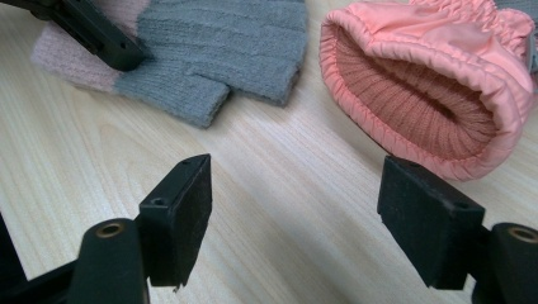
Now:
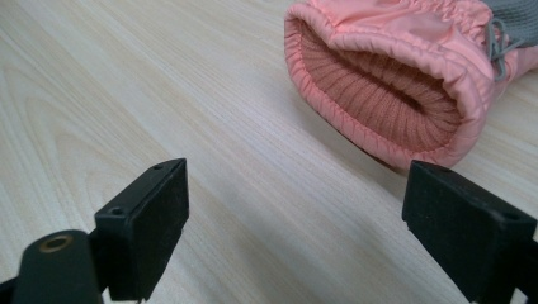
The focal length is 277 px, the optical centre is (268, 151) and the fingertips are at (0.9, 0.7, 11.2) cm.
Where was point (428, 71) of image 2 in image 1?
[466, 83]
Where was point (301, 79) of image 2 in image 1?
[334, 82]
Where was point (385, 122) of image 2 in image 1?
[416, 129]
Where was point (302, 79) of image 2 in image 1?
[335, 82]
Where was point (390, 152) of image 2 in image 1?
[419, 158]
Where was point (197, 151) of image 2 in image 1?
[230, 147]
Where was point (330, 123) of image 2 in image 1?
[360, 127]
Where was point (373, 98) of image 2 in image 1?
[406, 105]
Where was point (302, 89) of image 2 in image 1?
[334, 92]
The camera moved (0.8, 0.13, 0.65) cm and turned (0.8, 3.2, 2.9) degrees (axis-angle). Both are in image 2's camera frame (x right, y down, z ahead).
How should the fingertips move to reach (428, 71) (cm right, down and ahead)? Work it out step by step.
Match in image 1: (466, 83)
Lens distortion: small, but the shift is too small to rely on once the turn is undone
Depth ≈ 9.1 cm
Right of the camera = (x − centre x) × depth / focal length = (428 − 268) × 9.1 / 277 = 5.3 cm
Down from the camera = (y − centre y) × depth / focal length = (71 − 151) × 9.1 / 277 = -2.6 cm
From the fingertips = (right, down, depth) − fingertips = (5.3, -2.6, 9.1) − (0.9, 0.7, 11.2) = (4.4, -3.3, -2.1) cm
Would the fingertips close on that exact spot? no
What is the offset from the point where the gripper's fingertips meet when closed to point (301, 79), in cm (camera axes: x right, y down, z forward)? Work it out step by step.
Match in image 1: (334, 82)
Lens distortion: small
With the camera's turn undone = (334, 82) rotated by (-0.8, -3.2, -2.9) degrees = (314, 84)
Parallax in x = 314 − 301 = 13 px
Pixels from centre = 314 − 268 = 46 px
Depth = (focal length × move right − pixels from centre × move ahead) / parallax = (277 × 0.8 − 46 × 0.65) / 13 = (221.6 − 29.9) / 13 = 191.7 / 13 = 14.7 cm
Right of the camera = (x − centre x) × depth / focal length = (301 − 268) × 14.7 / 277 = 1.8 cm
Down from the camera = (y − centre y) × depth / focal length = (79 − 151) × 14.7 / 277 = -3.8 cm
From the fingertips = (right, down, depth) − fingertips = (1.8, -3.8, 14.7) − (0.9, 0.7, 11.2) = (0.9, -4.5, 3.5) cm
Would the fingertips close on that exact spot? no
